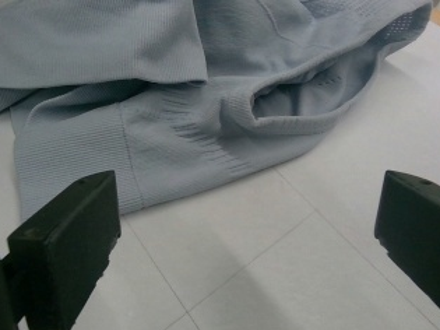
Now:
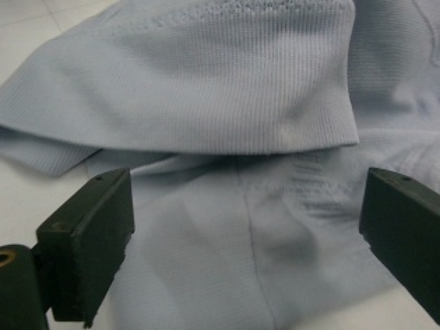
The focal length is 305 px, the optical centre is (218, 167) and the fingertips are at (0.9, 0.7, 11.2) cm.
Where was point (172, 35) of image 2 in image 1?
[67, 6]
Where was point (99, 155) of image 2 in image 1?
[21, 105]
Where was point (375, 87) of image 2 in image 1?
[230, 48]
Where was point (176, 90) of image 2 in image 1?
[71, 43]
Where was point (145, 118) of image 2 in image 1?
[49, 63]
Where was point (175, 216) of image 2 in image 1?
[71, 131]
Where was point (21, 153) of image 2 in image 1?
out of view
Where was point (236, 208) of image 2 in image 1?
[114, 122]
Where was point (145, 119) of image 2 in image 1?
[49, 64]
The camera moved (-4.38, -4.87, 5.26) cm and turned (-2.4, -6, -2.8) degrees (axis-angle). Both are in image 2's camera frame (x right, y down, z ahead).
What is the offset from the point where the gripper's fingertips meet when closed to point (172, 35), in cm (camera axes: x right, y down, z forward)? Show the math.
In image 1: (67, 6)
Lens distortion: small
Without the rotation = (67, 6) rotated by (2.4, 6, 2.8) degrees = (110, -10)
Parallax in x = 110 - 172 = -62 px
Pixels from centre = 110 - 218 = -108 px
Depth = (focal length × move right - pixels from centre × move ahead) / parallax = (305 × (-4.38) - (-108) × 5.26) / (-62) = (-1335.9 - (-568.08)) / (-62) = -767.82 / (-62) = 12.4 cm
Right of the camera = (x - centre x) × depth / focal length = (172 - 218) × 12.4 / 305 = -1.9 cm
Down from the camera = (y - centre y) × depth / focal length = (35 - 167) × 12.4 / 305 = -5.4 cm
Offset = (right, down, depth) - fingertips = (-1.9, -5.4, 12.4) - (0.9, 0.7, 11.2) = (-2.8, -6.1, 1.2) cm
Between the fingers? no
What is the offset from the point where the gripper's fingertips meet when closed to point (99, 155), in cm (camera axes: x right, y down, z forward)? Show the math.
In image 1: (21, 105)
Lens distortion: small
Without the rotation = (21, 105) rotated by (2.4, 6, 2.8) degrees = (65, 87)
Parallax in y = 87 - 155 = -68 px
Pixels from centre = 87 - 167 = -80 px
Depth = (focal length × move down - pixels from centre × move ahead) / parallax = (305 × (-4.87) - (-80) × 5.26) / (-68) = (-1485.35 - (-420.8)) / (-68) = -1064.55 / (-68) = 15.7 cm
Right of the camera = (x - centre x) × depth / focal length = (99 - 218) × 15.7 / 305 = -6.1 cm
Down from the camera = (y - centre y) × depth / focal length = (155 - 167) × 15.7 / 305 = -0.6 cm
Offset = (right, down, depth) - fingertips = (-6.1, -0.6, 15.7) - (0.9, 0.7, 11.2) = (-7.0, -1.3, 4.5) cm
Between the fingers? no
